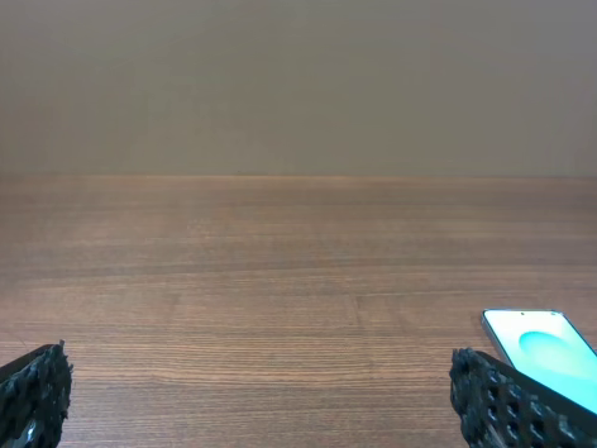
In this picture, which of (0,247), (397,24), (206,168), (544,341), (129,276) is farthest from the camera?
(206,168)

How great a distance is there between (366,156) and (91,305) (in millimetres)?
429

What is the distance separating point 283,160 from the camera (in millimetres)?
618

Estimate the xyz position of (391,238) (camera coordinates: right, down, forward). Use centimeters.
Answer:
(10.6, 1.7, 48.2)

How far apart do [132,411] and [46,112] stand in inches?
18.73

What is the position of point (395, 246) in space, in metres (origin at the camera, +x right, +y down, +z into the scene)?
(0.107, 0.025, 0.466)

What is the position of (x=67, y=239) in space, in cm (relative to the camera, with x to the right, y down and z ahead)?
(-26.4, 1.8, 45.0)

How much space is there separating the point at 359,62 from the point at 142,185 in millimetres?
349

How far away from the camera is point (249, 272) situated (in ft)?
1.348

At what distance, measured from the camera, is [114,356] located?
309 millimetres

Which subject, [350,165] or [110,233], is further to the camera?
[350,165]

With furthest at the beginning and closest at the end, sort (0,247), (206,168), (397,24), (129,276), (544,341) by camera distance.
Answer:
(206,168) > (397,24) > (0,247) > (129,276) > (544,341)

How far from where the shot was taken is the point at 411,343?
339 millimetres

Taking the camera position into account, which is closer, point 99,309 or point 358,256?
point 99,309

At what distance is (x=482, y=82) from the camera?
0.581 m

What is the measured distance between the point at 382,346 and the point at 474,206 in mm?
303

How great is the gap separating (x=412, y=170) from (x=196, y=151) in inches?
12.95

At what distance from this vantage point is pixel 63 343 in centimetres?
31.6

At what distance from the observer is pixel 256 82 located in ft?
1.832

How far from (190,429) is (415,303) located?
0.223 meters

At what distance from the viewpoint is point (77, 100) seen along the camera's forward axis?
55.3 centimetres

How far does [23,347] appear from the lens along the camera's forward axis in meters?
0.311

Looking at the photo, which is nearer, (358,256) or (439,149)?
(358,256)
